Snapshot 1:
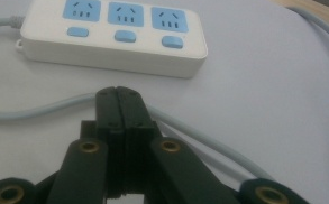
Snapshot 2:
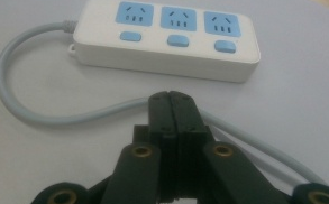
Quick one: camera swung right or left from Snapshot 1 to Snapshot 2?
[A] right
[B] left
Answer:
B
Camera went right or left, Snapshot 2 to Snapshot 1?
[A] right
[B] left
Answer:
A
